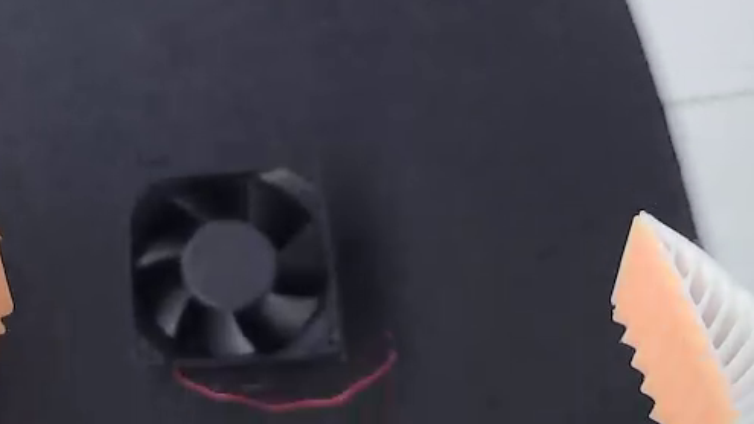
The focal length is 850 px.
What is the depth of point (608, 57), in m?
0.460
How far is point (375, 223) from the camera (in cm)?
41.0
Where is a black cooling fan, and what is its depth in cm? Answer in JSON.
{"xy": [232, 253], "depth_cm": 37.0}
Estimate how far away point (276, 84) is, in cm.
44.8
